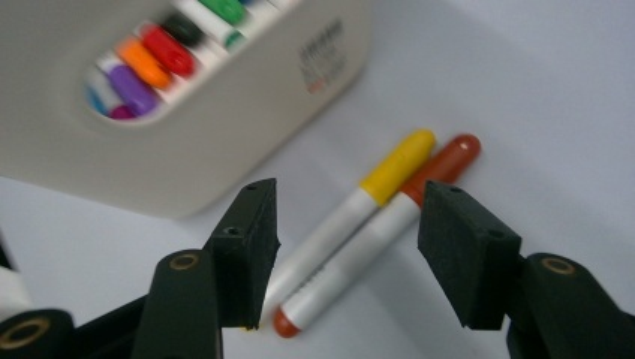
How far off is point <472, 249> from whoever took this picture? In centimeters, please. Number only.
7.4
How far off is point <280, 90> from whoever took this picture? In centimeters, please. Number only.
14.6
How far off is point <288, 72> from whoever took this picture? In centimeters, please. Number only.
14.1
